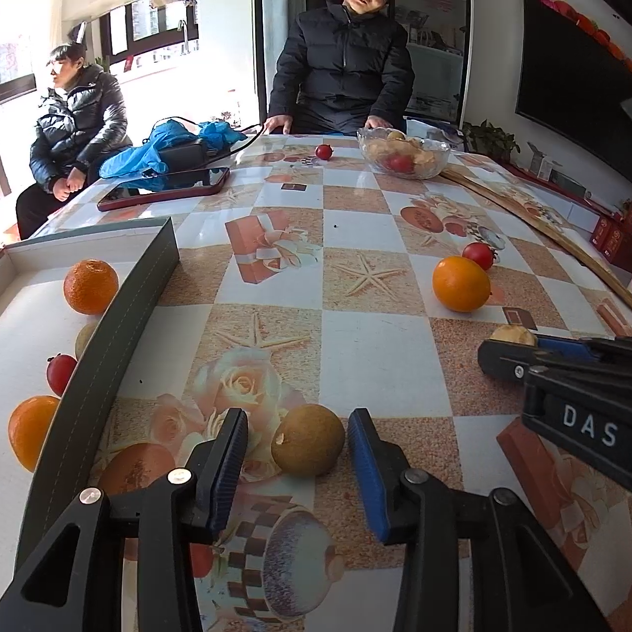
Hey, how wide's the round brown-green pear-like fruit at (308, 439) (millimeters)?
25
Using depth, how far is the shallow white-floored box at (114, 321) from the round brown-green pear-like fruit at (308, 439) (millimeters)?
105
